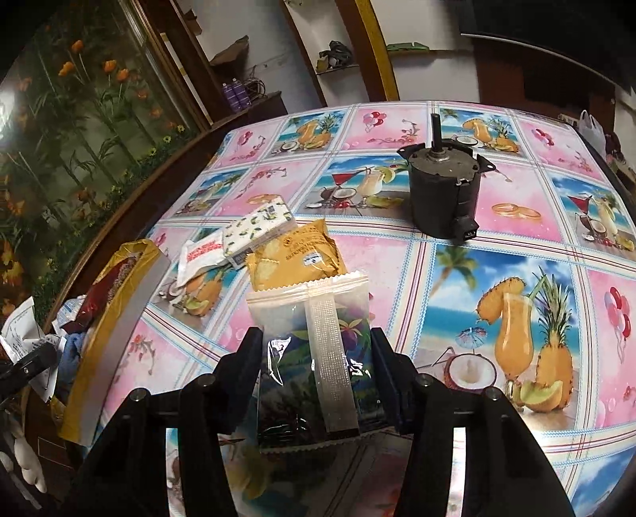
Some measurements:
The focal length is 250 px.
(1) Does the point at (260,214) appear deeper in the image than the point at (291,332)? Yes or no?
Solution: Yes
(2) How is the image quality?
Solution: The table is bright and fairly clear, with wide-angle distortion and darker edges.
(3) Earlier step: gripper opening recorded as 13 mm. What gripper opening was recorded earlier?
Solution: 13 mm
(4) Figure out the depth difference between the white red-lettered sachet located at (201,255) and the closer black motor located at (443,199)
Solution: 10.2 centimeters
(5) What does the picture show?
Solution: A black gripper is at a clear-fronted packet on a table with a colourful printed cover, with other packets and a black device nearby.
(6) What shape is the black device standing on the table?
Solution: It is roughly cylindrical, with a thin post sticking up from its top.
